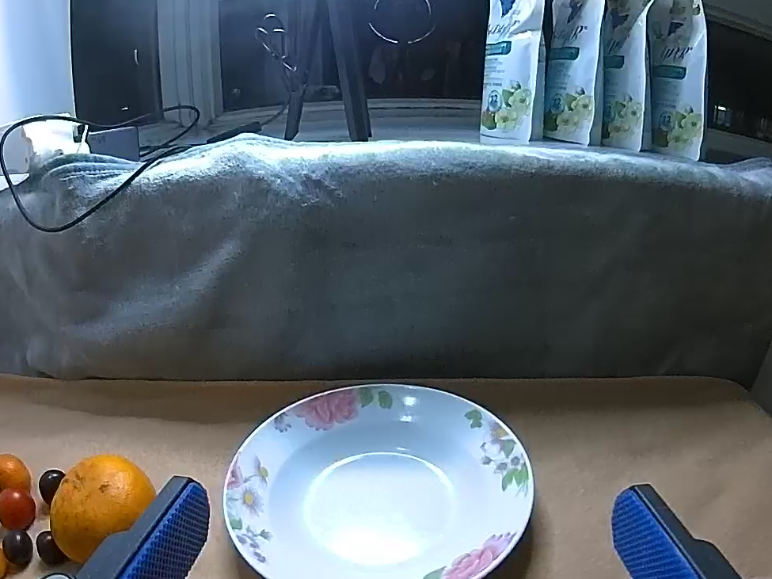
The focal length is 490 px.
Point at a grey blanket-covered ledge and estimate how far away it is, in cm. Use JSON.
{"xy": [255, 255], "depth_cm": 31.6}
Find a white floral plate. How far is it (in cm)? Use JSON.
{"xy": [365, 498], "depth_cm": 28.9}
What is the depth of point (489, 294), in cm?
33.9
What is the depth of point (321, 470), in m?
0.306
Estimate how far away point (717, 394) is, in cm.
35.7
